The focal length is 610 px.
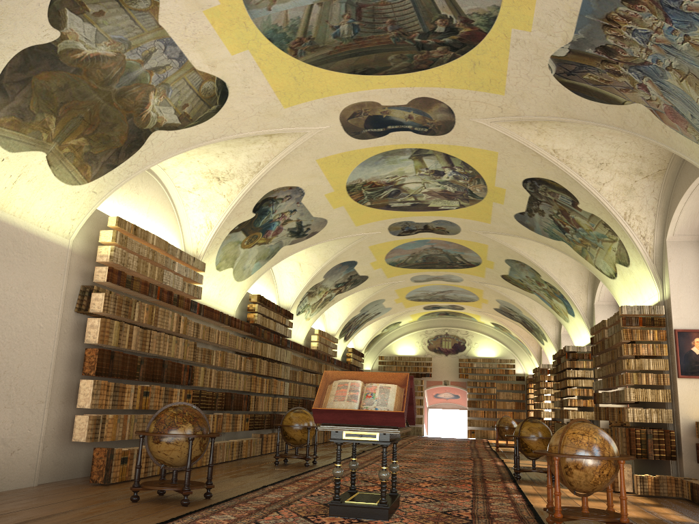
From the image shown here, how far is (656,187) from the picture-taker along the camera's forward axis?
1268 cm

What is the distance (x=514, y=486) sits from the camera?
40.5 feet

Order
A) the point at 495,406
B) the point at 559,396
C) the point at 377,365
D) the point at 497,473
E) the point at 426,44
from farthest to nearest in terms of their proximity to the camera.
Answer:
1. the point at 377,365
2. the point at 495,406
3. the point at 559,396
4. the point at 497,473
5. the point at 426,44

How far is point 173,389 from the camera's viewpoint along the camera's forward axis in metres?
13.4

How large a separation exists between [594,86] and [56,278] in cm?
952

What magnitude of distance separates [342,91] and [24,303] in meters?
6.78

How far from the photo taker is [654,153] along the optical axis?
473 inches

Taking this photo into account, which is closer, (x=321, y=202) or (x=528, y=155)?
(x=528, y=155)

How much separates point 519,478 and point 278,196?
8.97 meters

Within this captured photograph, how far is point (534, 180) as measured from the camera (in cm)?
1425

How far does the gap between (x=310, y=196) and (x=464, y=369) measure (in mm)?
24051

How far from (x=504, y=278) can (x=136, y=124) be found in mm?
17621

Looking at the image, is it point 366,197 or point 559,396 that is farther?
point 559,396

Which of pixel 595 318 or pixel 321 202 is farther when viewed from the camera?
pixel 595 318

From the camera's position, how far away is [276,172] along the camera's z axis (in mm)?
14360

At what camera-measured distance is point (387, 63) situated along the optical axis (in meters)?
10.8

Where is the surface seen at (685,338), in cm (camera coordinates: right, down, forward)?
(693, 134, 1250)

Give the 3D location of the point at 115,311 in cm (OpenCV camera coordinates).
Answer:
(-433, 69, 1120)

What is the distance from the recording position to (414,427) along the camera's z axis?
121ft

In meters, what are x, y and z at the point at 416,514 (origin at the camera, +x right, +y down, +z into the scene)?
(0.94, 3.37, 8.48)

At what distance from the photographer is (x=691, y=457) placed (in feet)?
39.4

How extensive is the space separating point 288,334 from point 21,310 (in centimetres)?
1277

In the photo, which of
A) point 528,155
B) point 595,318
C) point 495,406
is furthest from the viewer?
point 495,406
